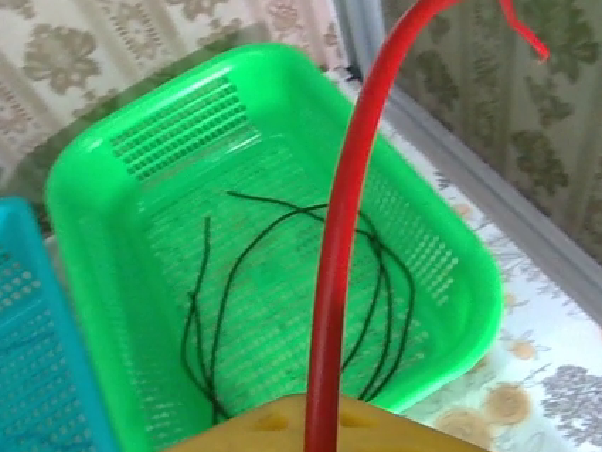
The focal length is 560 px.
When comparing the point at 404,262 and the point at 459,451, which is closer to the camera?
the point at 459,451

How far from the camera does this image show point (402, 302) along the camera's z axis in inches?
17.67

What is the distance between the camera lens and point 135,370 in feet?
1.299

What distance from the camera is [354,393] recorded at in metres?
0.423

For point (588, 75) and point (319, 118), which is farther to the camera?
point (319, 118)

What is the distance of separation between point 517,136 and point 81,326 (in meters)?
0.392

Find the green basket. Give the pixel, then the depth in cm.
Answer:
[77, 199], 50.6 cm

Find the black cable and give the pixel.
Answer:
[194,315]

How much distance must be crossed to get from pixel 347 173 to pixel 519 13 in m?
0.381

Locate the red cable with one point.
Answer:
(339, 227)

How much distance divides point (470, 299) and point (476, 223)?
14.1 cm

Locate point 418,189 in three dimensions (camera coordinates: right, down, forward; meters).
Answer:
(0.085, -0.027, 0.397)

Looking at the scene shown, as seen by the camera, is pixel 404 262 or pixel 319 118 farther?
pixel 319 118

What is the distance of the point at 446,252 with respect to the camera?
0.384 m

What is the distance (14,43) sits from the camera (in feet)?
1.528

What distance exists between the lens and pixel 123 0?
0.486 meters

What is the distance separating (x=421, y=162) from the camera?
531mm

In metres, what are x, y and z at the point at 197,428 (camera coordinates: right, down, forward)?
(-0.078, 0.154, 0.423)

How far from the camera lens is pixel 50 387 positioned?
493mm

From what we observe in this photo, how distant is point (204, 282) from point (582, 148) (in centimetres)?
33.5
